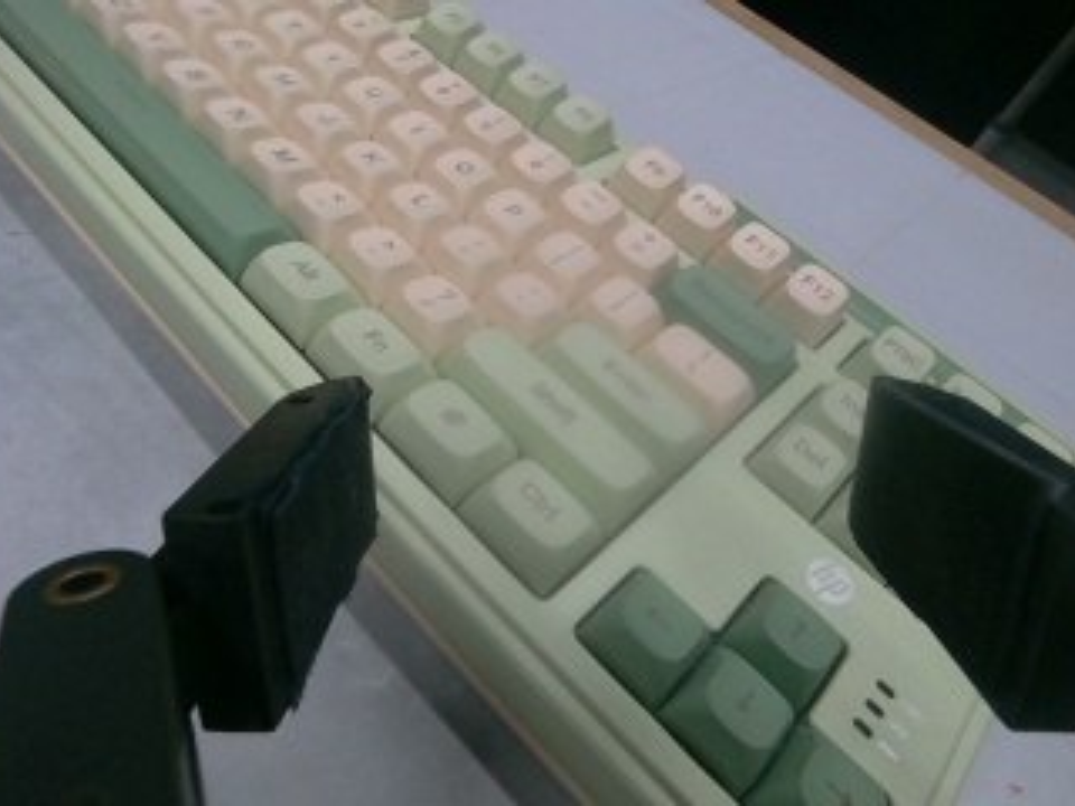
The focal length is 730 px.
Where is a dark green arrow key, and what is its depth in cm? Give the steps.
Location: (720, 663)
Edge pixels: (694, 754), (765, 683)
Apparent span = √((765 − 694)² + (754 − 683)²) = 100 px
Real span ≈ 1.7 cm
Distance = focal length × real span ÷ apparent span = 730 × 1.7 ÷ 100 = 12.4 cm
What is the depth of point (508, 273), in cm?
17.2
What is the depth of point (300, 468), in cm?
7.5
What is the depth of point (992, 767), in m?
0.16
